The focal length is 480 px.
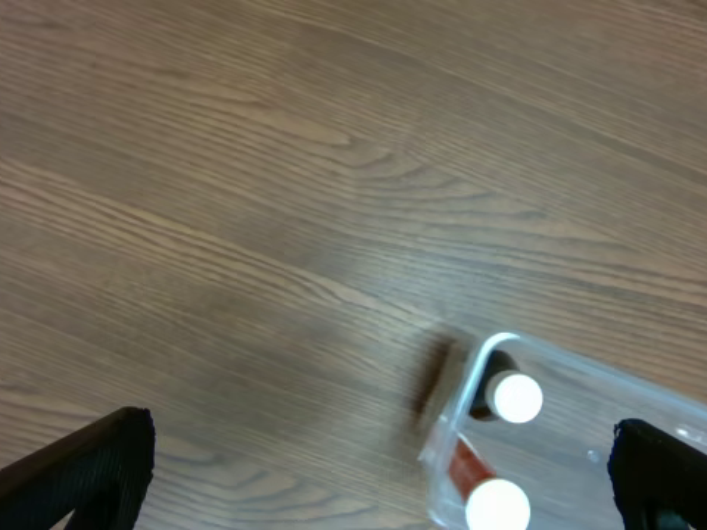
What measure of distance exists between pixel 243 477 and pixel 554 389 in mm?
270

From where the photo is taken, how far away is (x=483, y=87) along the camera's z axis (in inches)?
16.85

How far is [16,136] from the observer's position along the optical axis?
1.314 feet

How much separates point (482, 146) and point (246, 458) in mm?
331

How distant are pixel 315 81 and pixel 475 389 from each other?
0.966 feet

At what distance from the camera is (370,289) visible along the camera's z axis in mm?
404

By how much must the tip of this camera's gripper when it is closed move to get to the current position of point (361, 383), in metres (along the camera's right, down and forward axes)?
(0.003, 0.064, 0.302)

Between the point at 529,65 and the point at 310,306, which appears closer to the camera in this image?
the point at 310,306

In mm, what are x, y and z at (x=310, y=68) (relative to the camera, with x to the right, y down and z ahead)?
(-38, -172, 420)

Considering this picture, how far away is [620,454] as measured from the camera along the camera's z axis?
0.089m

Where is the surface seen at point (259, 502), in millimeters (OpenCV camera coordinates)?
(-74, 190, 384)

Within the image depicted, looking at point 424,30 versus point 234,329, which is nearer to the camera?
point 234,329

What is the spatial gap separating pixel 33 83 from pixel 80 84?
0.120 ft

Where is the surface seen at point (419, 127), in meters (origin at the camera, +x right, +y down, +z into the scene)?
(0.058, -0.122, 0.421)

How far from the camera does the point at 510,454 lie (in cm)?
39.8

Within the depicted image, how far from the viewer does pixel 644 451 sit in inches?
3.18

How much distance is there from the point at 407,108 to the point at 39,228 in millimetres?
320

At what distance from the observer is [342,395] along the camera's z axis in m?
0.395

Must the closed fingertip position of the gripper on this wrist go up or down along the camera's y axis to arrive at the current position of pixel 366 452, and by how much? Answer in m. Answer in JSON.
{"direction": "down", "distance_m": 0.120}

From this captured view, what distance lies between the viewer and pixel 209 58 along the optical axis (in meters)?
0.416

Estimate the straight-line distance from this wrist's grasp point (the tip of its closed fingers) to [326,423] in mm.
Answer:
313

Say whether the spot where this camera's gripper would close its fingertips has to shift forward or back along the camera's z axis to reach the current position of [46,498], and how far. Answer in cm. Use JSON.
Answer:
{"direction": "back", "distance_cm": 2.6}

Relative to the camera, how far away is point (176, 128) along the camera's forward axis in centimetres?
40.8

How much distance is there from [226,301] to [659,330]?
382 millimetres

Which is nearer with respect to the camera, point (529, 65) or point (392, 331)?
point (392, 331)
